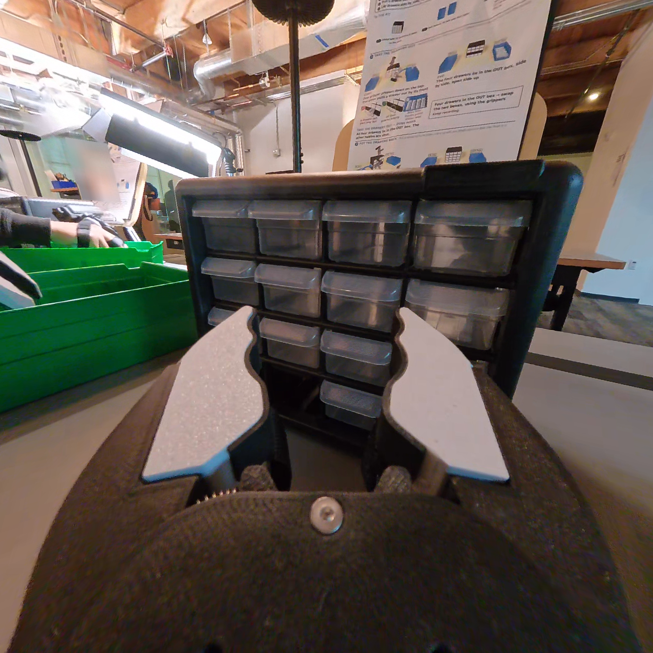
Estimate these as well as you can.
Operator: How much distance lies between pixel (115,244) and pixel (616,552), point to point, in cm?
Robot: 98.3 cm.
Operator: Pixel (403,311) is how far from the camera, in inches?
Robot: 4.7 in.
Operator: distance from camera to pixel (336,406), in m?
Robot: 0.223 m.
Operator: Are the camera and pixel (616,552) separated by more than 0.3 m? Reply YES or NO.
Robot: NO.
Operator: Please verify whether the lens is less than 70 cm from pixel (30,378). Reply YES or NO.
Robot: YES.
